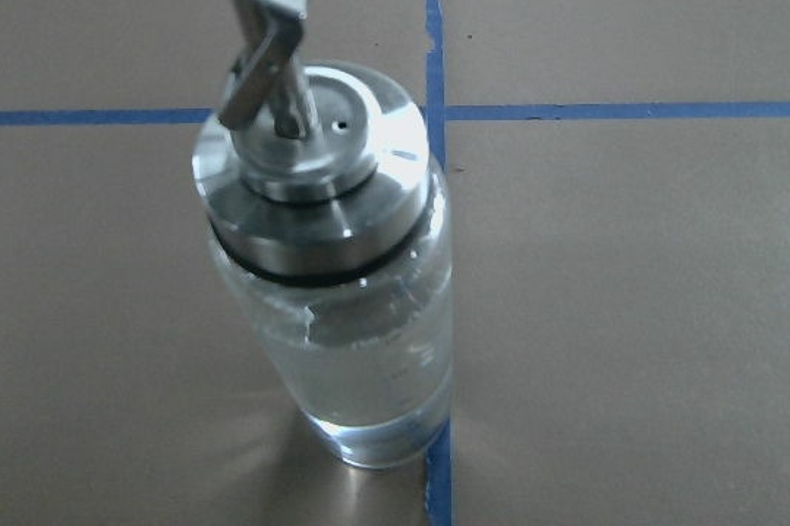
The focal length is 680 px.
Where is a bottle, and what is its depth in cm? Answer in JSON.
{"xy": [320, 182], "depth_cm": 13.5}
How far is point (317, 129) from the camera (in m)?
0.138
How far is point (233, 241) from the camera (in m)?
0.138
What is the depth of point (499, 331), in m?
0.295
